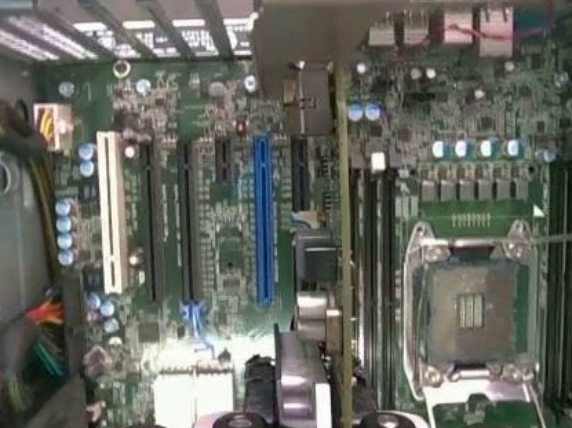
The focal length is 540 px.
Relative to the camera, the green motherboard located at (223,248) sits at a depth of 30.2cm.
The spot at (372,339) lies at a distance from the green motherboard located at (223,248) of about 9.8cm.
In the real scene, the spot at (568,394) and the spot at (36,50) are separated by 33.9cm, point to point.
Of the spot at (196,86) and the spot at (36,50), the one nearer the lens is the spot at (36,50).
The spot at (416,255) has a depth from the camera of 30.4cm.
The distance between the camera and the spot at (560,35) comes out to 29.3cm.
